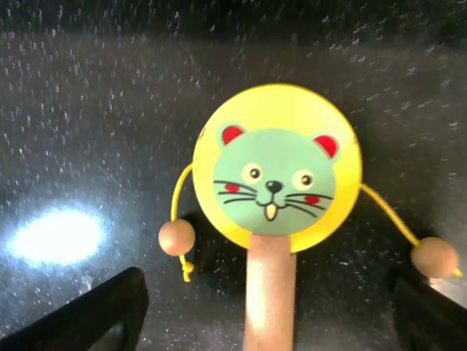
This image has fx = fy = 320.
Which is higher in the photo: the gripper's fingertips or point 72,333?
The gripper's fingertips.
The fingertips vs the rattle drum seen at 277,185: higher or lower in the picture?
Lower.
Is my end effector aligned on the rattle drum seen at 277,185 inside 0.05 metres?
Yep.
